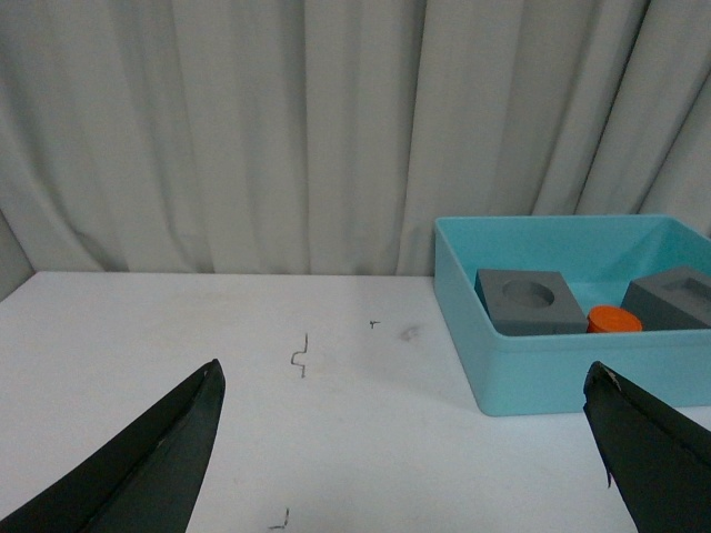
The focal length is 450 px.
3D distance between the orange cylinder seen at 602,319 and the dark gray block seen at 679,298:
3.9 inches
